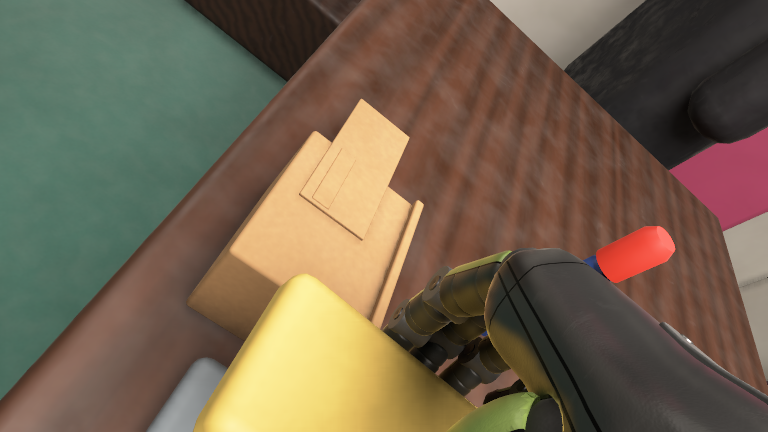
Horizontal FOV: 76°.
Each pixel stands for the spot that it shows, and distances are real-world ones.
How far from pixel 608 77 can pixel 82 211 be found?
1.226m

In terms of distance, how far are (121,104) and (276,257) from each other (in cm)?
114.6

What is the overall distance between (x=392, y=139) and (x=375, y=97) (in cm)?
17.8

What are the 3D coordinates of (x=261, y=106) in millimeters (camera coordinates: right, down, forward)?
(-368, -329, 1484)

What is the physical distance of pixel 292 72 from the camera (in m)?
1.557

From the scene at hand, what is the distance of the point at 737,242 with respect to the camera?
2.173 meters

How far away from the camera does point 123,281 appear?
30.1cm

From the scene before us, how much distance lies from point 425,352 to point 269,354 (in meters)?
0.074

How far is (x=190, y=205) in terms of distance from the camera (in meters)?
0.351

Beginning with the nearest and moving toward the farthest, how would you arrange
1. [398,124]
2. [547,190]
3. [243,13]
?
[398,124] < [547,190] < [243,13]

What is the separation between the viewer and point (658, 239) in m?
0.339

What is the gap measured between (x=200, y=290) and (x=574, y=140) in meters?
0.690

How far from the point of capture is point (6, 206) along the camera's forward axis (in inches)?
37.69

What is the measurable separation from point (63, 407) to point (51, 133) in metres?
1.036

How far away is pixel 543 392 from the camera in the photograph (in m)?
0.097

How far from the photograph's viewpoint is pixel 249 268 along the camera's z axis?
265 millimetres

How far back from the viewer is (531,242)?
58.6cm

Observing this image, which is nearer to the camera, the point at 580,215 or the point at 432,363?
the point at 432,363

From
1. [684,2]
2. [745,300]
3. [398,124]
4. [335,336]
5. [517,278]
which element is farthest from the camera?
[745,300]

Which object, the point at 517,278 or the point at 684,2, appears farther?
the point at 684,2

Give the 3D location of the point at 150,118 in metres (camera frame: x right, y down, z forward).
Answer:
(-0.587, -0.245, 1.240)

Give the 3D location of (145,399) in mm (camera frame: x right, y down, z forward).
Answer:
(-133, 103, 276)

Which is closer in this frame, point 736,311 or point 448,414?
point 448,414
